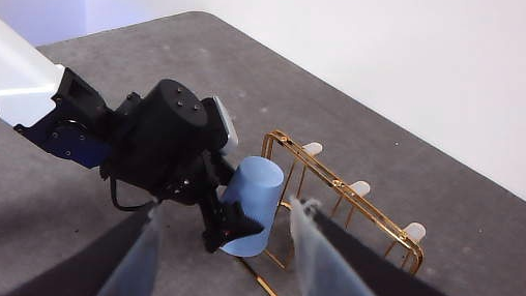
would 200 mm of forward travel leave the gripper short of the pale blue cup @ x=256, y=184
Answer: yes
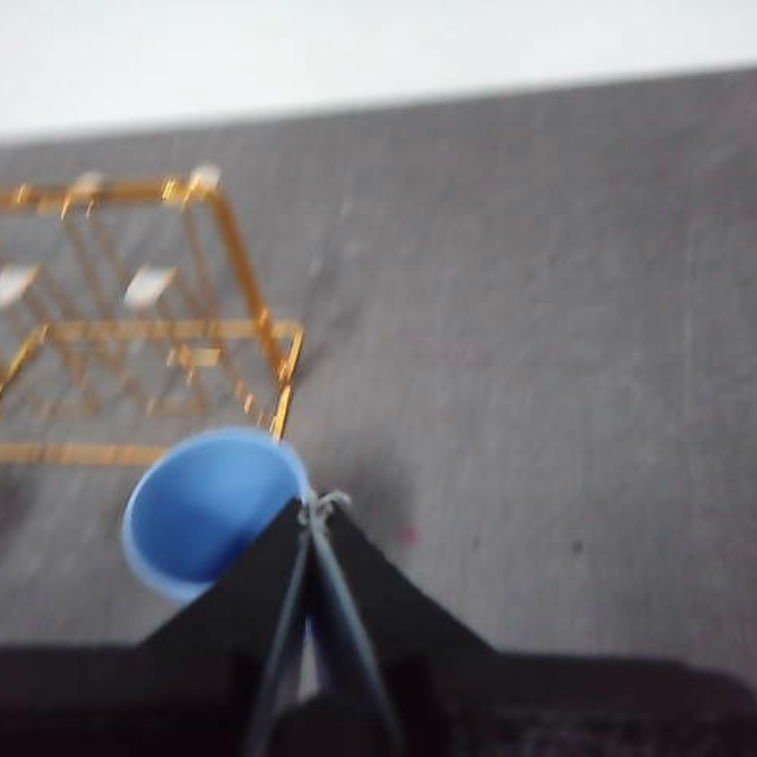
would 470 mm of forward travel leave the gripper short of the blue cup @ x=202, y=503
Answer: no
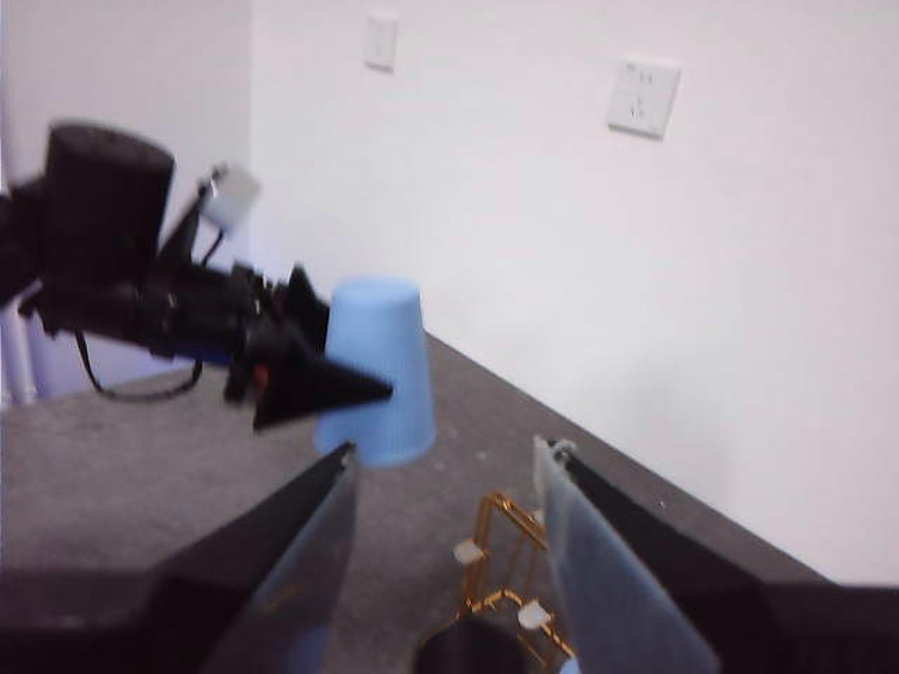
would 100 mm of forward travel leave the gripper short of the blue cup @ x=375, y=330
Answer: yes
